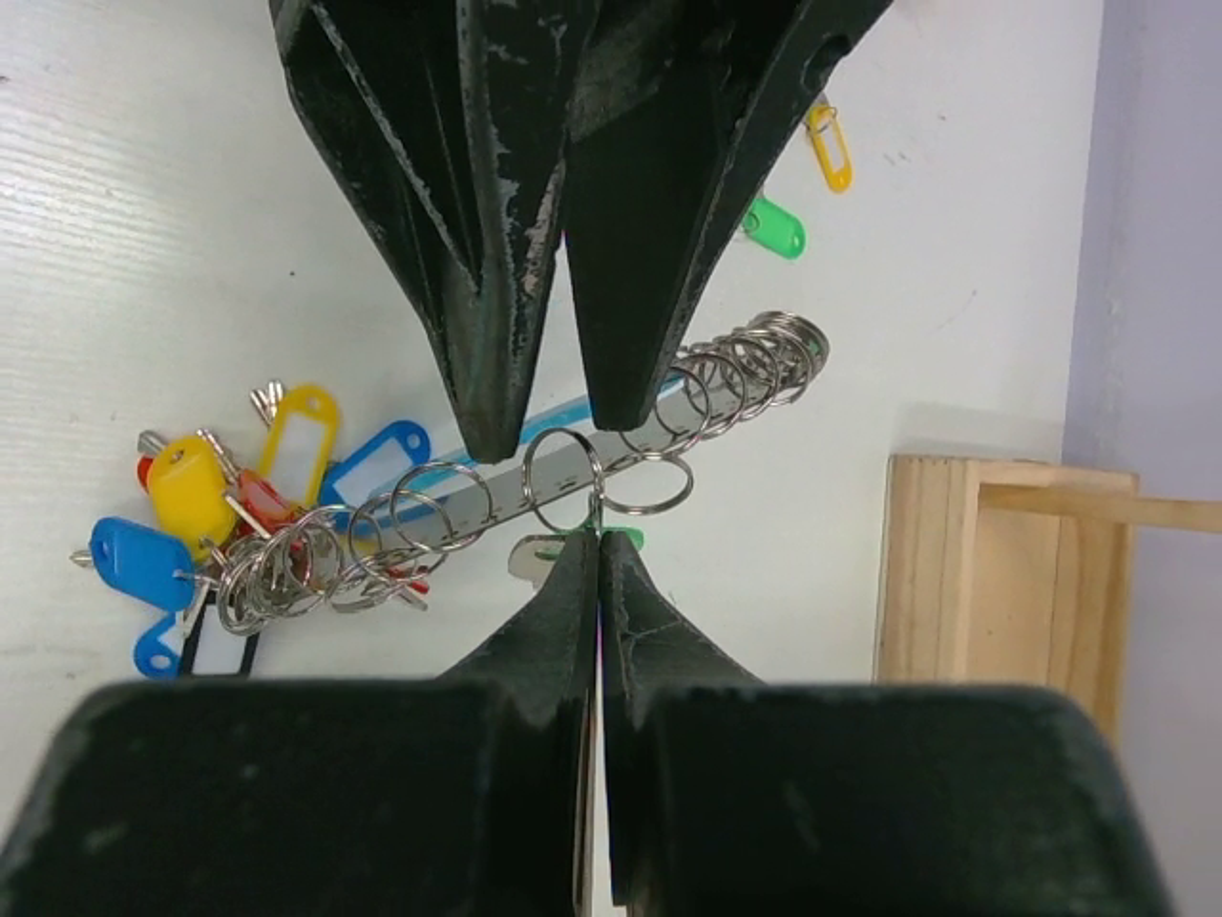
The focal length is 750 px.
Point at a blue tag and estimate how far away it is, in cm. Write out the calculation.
Position in the image: (142, 562)
Opposite edges: (91, 540), (194, 585)
Size in the image = √((194 − 91)² + (585 − 540)²) = 112 px
Actual size ≈ 3.3 cm
Depth = focal length × actual size / size in the image = 750 × 3.3 / 112 = 22.1 cm
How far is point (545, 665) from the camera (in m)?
0.082
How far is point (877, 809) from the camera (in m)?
0.031
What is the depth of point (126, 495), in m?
0.235
